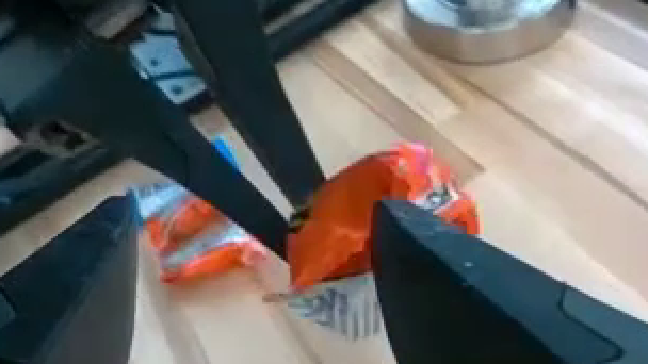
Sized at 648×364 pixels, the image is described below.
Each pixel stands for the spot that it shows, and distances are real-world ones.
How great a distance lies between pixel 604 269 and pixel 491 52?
18.4 centimetres

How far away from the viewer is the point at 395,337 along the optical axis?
10.1 cm

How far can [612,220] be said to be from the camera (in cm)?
44.3

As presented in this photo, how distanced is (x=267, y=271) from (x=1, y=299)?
0.41 m

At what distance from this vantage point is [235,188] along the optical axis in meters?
0.16

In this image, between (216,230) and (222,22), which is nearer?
(222,22)

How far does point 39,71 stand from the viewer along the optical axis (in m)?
0.14

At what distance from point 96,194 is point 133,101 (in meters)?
0.43

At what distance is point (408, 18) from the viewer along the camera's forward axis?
0.56 meters

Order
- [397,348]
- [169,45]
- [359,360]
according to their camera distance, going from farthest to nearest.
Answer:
[169,45], [359,360], [397,348]

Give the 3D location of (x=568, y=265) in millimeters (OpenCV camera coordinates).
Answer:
(137, 46, 431)

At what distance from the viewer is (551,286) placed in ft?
0.26

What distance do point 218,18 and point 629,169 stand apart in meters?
0.38

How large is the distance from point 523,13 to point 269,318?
0.28m

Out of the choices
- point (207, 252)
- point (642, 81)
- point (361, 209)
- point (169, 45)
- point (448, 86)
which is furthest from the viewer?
point (169, 45)

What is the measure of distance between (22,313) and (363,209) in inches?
3.12

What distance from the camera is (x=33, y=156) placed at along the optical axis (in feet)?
1.88

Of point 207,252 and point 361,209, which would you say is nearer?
point 361,209

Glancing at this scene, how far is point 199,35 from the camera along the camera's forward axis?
5.96 inches

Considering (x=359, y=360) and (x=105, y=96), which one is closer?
(x=105, y=96)

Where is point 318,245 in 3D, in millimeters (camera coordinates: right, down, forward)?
(-2, 12, 140)

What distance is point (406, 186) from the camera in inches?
5.23

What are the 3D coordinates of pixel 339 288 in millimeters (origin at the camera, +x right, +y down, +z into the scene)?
(2, 21, 141)
